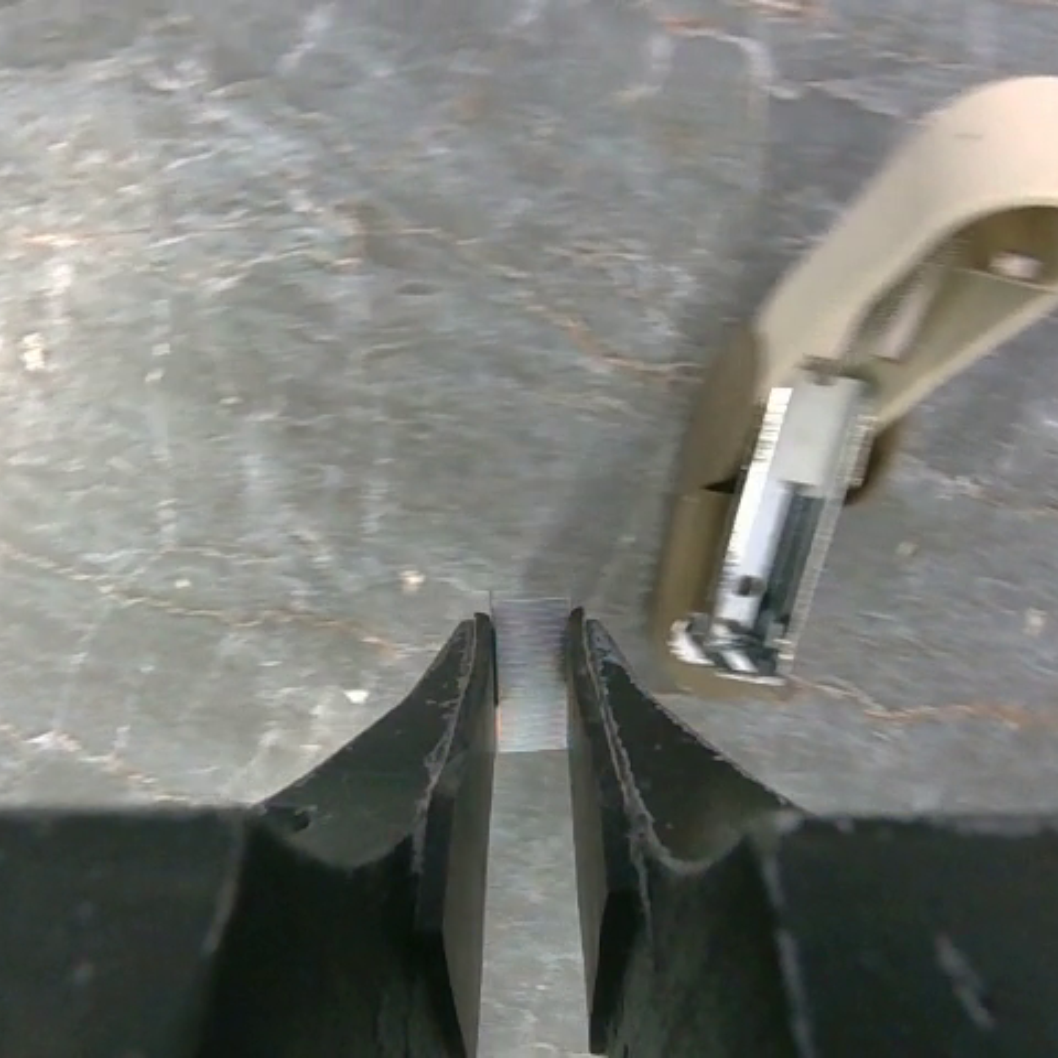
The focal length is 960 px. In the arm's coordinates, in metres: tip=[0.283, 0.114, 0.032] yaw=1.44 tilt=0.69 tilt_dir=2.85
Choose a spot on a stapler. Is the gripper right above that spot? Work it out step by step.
Stapler: pixel (847, 422)
Spot straight below the gripper: (531, 639)
Offset right in the picture ≈ 0.049 m
Offset up in the picture ≈ 0.033 m
Picture right, in the arm's axes = (cos(yaw), sin(yaw)) = (cos(1.44), sin(1.44)) = (0.130, 0.991)
Picture up, in the arm's axes = (-sin(yaw), cos(yaw)) = (-0.991, 0.130)
Move = offset right * picture right + offset up * picture up = 0.049 * (0.130, 0.991) + 0.033 * (-0.991, 0.130) = (-0.026, 0.053) m
Target = tip + move = (0.283, 0.114) + (-0.026, 0.053) = (0.257, 0.167) m
Distance to move = sqrt((-0.026)^2 + 0.053^2) = 0.059 m
Lined up (within 0.02 m)? 0.059 >= 0.02, so no
